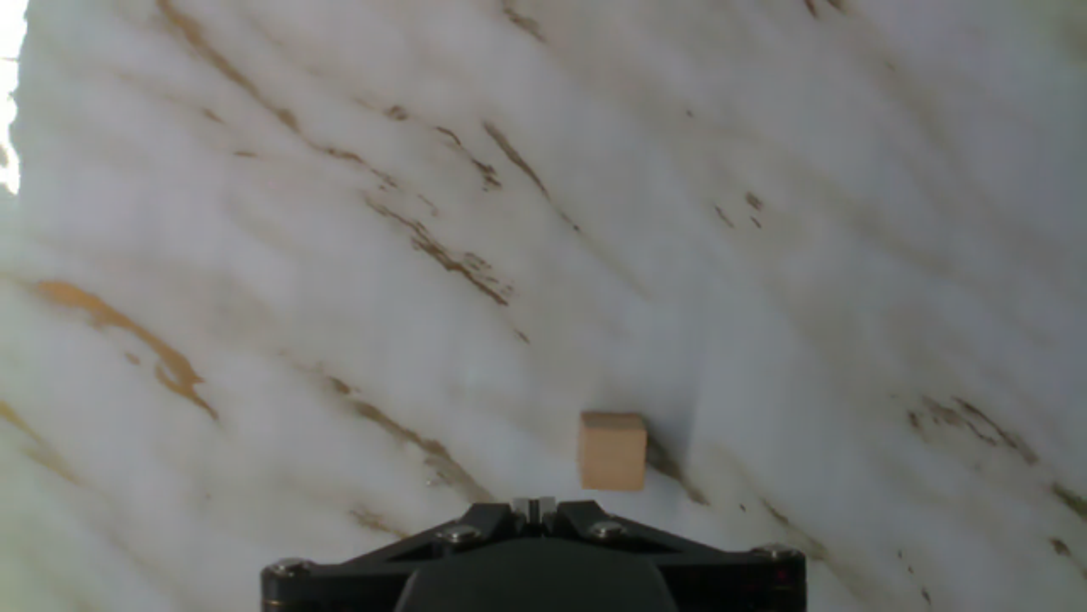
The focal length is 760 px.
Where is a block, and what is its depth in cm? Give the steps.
Pixel: (613, 434)
Edges: (612, 413), (612, 490)
Size in the image = 490 − 413 = 77 px
Actual size ≈ 3.7 cm
Depth = focal length × actual size ÷ size in the image = 760 × 3.7 ÷ 77 = 36.5 cm
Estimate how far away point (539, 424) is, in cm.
39.2
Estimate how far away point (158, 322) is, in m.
0.382
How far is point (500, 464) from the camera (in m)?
0.394
